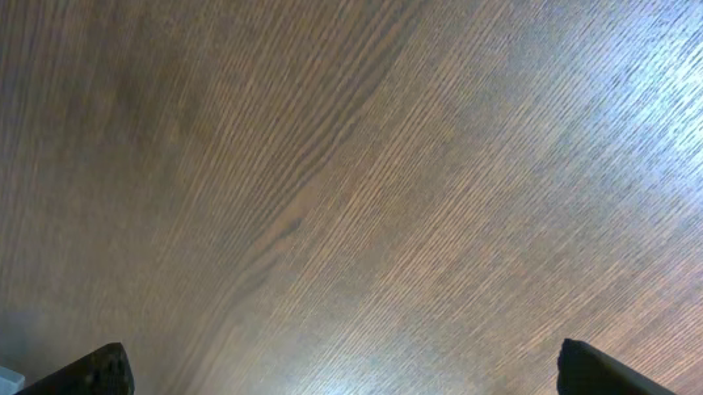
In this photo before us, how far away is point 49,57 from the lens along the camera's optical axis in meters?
0.244

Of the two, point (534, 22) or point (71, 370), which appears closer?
point (71, 370)

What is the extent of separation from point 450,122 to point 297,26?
0.099 meters

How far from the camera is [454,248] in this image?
27.6 centimetres

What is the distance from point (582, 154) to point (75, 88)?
300 mm

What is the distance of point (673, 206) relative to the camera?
0.833ft

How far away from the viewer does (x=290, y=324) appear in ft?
1.025

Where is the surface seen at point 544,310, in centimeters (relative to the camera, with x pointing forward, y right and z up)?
(29.0, 13.1, -7.7)

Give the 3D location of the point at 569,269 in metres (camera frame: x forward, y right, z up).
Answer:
(0.276, 0.140, -0.046)

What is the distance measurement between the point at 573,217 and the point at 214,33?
0.235 metres

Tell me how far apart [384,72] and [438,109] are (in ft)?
0.119

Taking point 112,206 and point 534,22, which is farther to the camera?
point 112,206

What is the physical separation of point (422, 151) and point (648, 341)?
0.686 ft

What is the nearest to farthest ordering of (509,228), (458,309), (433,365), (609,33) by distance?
(609,33) → (509,228) → (458,309) → (433,365)

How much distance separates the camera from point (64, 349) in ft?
1.127

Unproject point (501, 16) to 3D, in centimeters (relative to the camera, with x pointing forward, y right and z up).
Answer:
(22.0, 7.6, 9.1)

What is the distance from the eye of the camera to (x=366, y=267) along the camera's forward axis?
28.7 centimetres

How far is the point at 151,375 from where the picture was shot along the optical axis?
13.72 inches

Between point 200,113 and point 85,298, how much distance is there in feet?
0.609

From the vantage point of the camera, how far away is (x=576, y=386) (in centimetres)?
8.4

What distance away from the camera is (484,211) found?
26.4cm

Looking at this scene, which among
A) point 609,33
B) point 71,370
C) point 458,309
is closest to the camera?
point 71,370

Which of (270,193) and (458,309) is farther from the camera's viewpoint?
(458,309)
